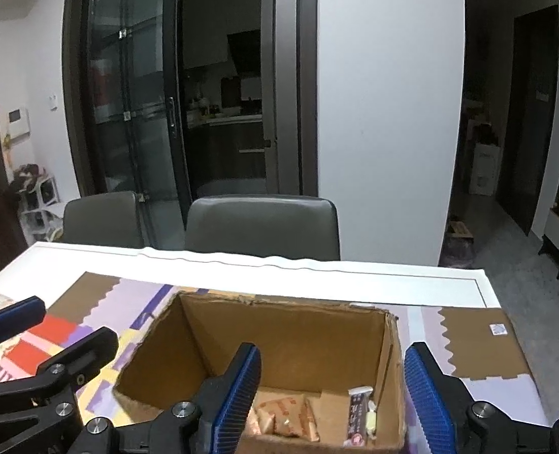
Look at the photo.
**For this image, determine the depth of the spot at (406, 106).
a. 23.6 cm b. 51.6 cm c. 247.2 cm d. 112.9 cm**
d. 112.9 cm

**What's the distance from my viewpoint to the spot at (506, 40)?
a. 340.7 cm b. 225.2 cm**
b. 225.2 cm

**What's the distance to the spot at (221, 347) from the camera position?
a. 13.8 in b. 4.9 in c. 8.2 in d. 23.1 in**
a. 13.8 in

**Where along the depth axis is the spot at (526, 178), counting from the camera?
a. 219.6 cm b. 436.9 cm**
a. 219.6 cm

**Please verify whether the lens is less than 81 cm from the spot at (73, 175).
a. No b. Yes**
a. No

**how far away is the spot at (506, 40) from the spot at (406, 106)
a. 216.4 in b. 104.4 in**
b. 104.4 in

